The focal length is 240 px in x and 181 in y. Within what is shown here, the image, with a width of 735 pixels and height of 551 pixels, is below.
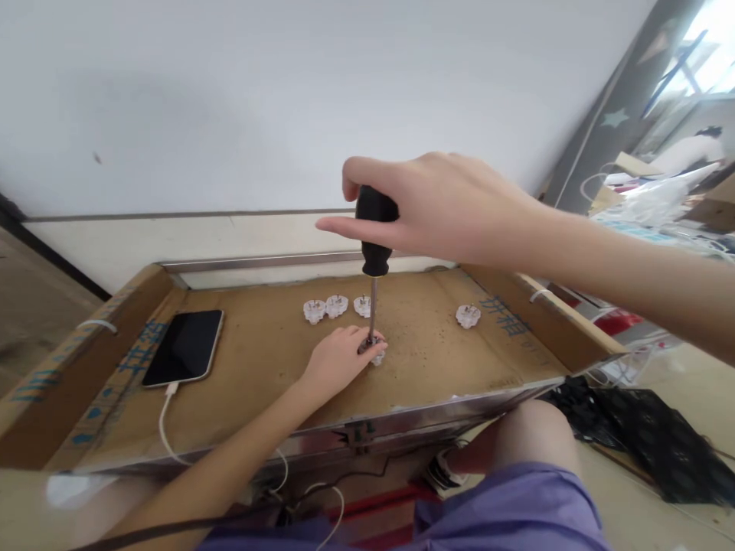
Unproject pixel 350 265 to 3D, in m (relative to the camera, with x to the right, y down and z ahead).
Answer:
(-0.040, -0.033, 0.567)

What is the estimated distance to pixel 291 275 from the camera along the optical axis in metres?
0.54

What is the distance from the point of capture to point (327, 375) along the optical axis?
0.930ft

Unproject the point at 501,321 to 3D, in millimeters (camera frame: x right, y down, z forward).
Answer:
(239, 108, 425)

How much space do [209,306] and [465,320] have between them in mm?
461

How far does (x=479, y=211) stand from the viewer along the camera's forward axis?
4.37 inches

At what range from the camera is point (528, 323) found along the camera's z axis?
402 mm

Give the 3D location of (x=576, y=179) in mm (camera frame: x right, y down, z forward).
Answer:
(354, -216, 400)

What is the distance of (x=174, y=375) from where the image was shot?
437mm

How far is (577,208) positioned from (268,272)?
0.62 meters

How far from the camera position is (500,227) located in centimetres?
10.9

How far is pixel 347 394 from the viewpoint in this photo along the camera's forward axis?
12.33 inches

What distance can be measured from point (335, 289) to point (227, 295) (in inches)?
8.10

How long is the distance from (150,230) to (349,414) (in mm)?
511

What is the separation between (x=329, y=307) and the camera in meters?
0.44

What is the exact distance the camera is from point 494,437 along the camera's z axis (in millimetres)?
472
